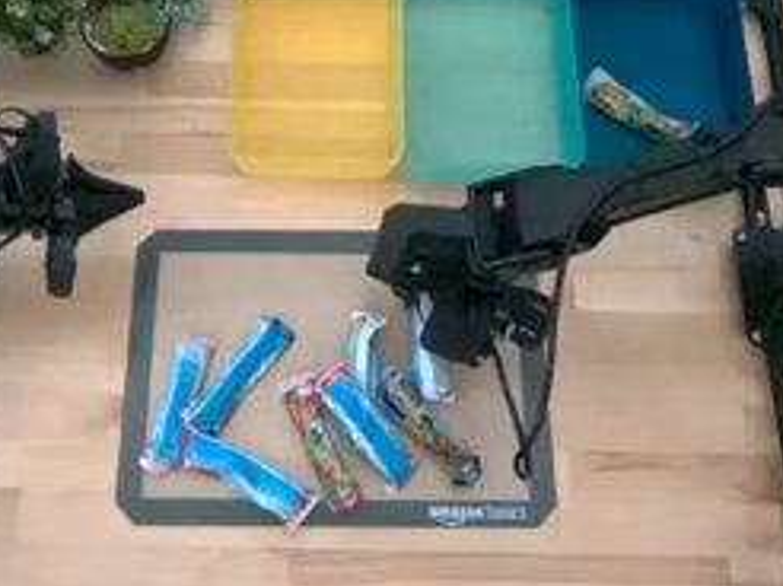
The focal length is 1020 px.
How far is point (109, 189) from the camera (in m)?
0.97
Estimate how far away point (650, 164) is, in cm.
74.7
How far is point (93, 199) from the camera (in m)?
0.95
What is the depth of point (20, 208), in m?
0.90
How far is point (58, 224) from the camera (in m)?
0.92
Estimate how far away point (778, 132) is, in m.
0.70
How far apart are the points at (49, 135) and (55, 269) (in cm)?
11.8
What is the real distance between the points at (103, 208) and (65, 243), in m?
0.07
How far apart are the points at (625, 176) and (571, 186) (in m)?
0.04
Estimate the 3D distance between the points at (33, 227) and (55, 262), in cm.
6.5
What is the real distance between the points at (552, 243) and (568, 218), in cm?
2.6
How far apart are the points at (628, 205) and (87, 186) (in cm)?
49.7
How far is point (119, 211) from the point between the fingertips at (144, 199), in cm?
2.8
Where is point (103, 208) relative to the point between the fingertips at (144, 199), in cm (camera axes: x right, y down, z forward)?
-3.2, 0.7, -3.6
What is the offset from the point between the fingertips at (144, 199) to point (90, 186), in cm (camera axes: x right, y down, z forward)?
-4.7, -1.3, -2.5
